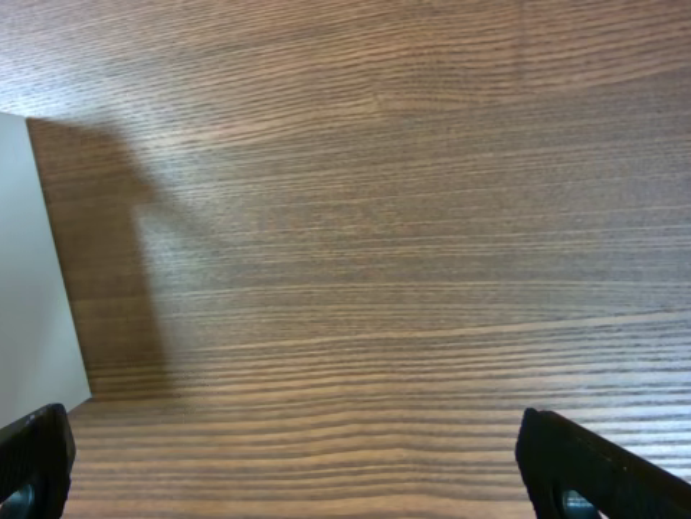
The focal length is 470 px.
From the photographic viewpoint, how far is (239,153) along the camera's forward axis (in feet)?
0.88

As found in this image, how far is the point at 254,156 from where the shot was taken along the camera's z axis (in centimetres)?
26.7

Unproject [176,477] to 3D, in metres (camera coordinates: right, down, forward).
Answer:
(-0.113, 0.146, 0.302)

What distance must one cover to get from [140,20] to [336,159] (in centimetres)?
14.1

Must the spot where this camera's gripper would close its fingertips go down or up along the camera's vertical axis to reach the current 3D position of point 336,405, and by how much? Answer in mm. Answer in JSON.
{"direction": "down", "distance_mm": 54}

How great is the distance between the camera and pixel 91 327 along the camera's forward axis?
292mm

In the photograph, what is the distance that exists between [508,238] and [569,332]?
0.201ft

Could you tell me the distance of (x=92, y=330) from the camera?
0.29m

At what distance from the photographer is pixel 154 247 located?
0.28 metres

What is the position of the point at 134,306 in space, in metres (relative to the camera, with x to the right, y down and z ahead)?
(-0.134, 0.030, 0.287)

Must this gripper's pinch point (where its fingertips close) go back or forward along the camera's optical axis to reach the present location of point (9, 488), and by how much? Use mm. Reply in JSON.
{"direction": "back", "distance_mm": 25}

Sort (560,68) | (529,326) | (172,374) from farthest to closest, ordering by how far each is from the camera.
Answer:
1. (172,374)
2. (529,326)
3. (560,68)

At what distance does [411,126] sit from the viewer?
257 mm

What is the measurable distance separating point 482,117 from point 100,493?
0.34 metres

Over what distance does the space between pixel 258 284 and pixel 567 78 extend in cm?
20.0

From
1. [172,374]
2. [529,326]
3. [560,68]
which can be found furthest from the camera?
[172,374]

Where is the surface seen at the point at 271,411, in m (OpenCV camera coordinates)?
(-0.047, 0.095, 0.288)

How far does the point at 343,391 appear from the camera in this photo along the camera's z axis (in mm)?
282

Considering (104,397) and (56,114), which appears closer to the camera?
(56,114)

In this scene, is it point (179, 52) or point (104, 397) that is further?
point (104, 397)

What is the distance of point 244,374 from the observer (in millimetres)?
287

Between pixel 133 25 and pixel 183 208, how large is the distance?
11.0cm

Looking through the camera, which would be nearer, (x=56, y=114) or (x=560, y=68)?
(x=560, y=68)

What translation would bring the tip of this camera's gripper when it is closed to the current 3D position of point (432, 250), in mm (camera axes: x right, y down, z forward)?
(56, -40, 171)

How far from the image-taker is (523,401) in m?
0.27

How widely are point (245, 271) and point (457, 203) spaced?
127 millimetres

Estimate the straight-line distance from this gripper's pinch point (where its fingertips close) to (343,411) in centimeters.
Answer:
19.8
